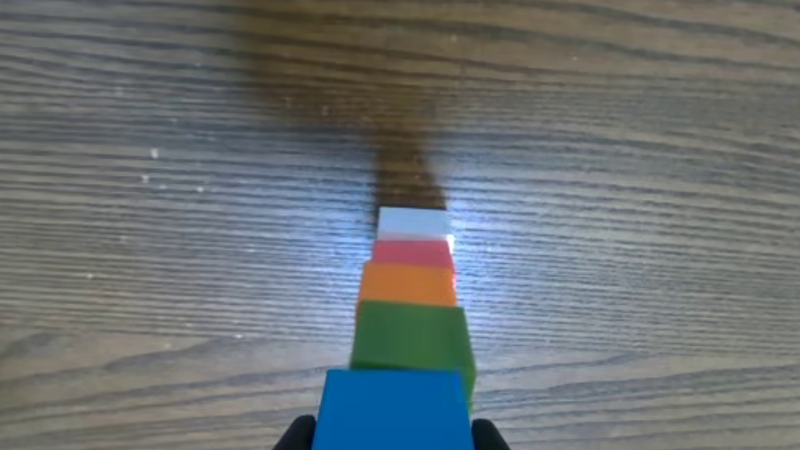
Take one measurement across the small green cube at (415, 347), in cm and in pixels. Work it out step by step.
Physical size: about 2.8 cm
Edge pixels: (355, 339), (472, 355)
Size in pixels = sqrt((472 - 355)^2 + (355 - 339)^2) = 118 px
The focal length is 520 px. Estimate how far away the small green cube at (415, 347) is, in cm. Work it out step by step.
Distance from the camera = focal length * physical size / size in pixels = 520 * 2.8 / 118 = 12.3 cm
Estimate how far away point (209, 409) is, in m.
0.24
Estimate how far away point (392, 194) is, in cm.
19.3
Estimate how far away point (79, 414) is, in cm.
24.3
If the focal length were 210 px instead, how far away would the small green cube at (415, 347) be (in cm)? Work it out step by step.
Distance from the camera = focal length * physical size / size in pixels = 210 * 2.8 / 118 = 5.0 cm
